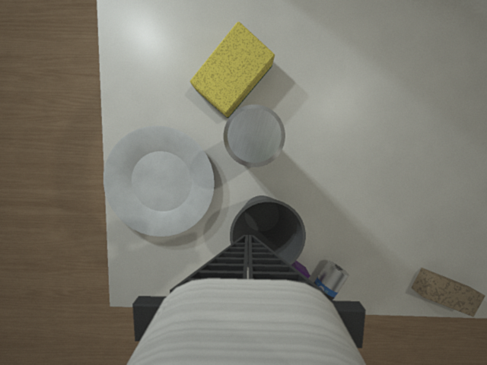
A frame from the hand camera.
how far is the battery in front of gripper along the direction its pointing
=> About 129 millimetres, forward only.
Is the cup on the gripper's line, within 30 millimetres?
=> No
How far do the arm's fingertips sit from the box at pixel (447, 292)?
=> 337 millimetres in a straight line.
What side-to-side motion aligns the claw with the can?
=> 5 millimetres to the right.
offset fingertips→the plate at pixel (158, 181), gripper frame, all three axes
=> Move the gripper 131 millimetres to the left, 25 millimetres up and 158 millimetres forward.
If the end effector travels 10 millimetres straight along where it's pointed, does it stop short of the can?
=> Yes
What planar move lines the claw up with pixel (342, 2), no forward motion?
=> Roughly 125 millimetres to the right and 265 millimetres up.
